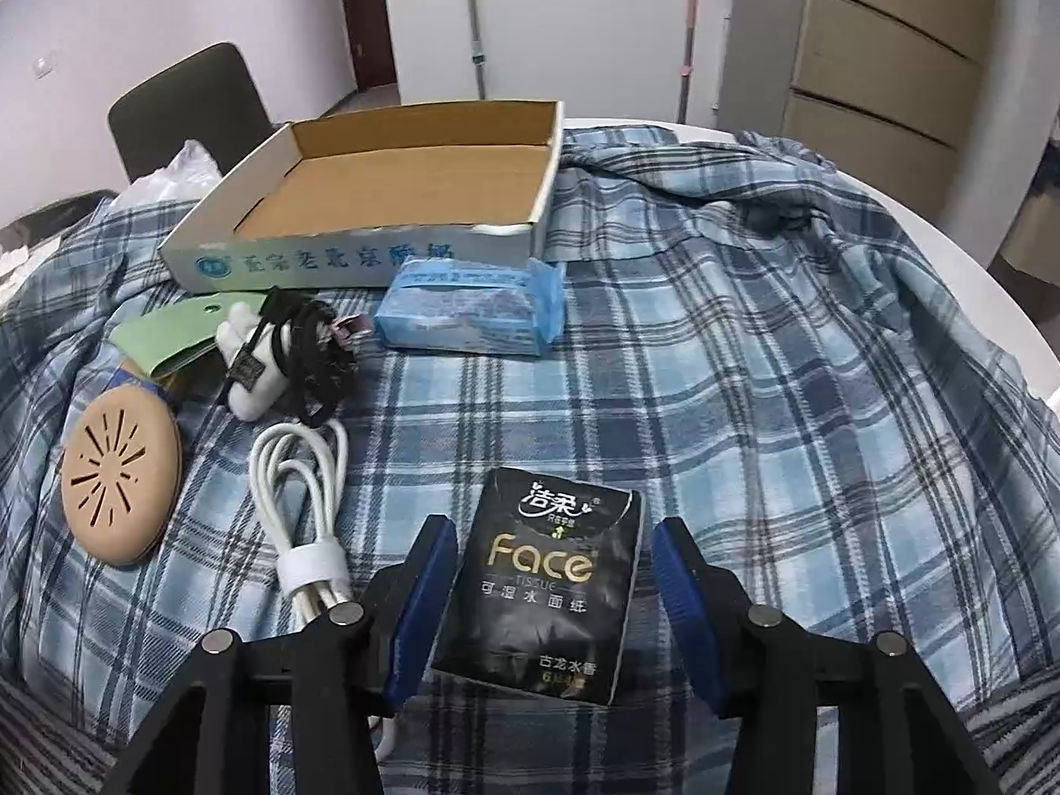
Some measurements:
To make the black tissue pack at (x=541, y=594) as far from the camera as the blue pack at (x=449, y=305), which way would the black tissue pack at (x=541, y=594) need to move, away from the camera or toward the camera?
Away from the camera
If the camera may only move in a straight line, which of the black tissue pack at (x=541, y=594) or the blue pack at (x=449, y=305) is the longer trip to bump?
The blue pack
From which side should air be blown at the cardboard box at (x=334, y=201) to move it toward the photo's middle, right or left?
Left
